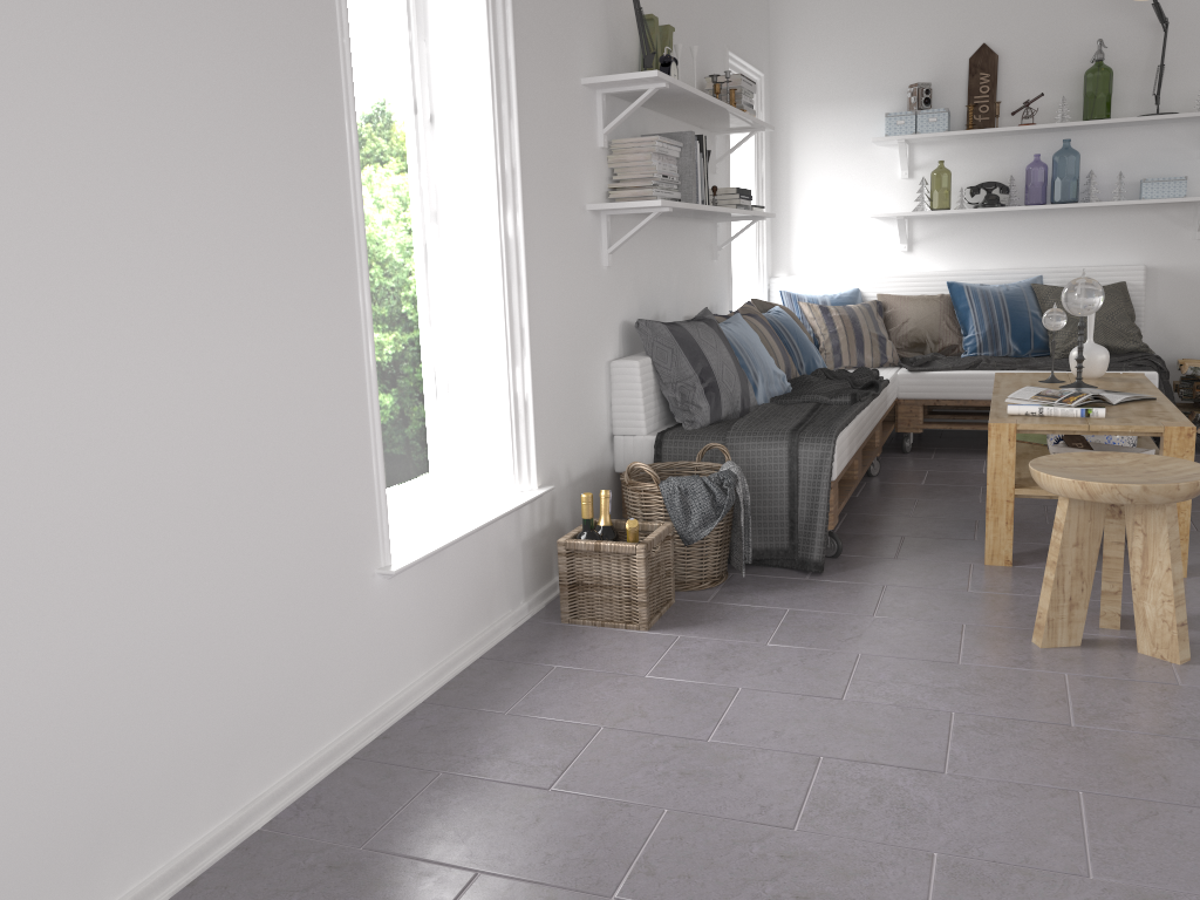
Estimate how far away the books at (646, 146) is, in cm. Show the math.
Endpoints: (610, 142), (682, 147)
Real size ≈ 26.3 cm
Apparent size = √((682 − 610)² + (147 − 142)²) = 72 px
Focal length ≈ 1040 px
Depth = focal length × real size / apparent size = 1040 × 26.3 / 72 = 379.9 cm
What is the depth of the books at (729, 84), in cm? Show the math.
Endpoints: (705, 85), (756, 85)
Real size ≈ 23.6 cm
Apparent size = 756 − 705 = 51 px
Depth = focal length × real size / apparent size = 1040 × 23.6 / 51 = 481.3 cm
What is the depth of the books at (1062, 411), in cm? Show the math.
Endpoints: (1006, 409), (1106, 412)
Real size ≈ 34.2 cm
Apparent size = √((1106 − 1006)² + (412 − 409)²) = 100 px
Depth = focal length × real size / apparent size = 1040 × 34.2 / 100 = 355.7 cm
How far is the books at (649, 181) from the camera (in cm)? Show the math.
Endpoints: (612, 181), (678, 181)
Real size ≈ 24.4 cm
Apparent size = 678 − 612 = 66 px
Depth = focal length × real size / apparent size = 1040 × 24.4 / 66 = 384.5 cm
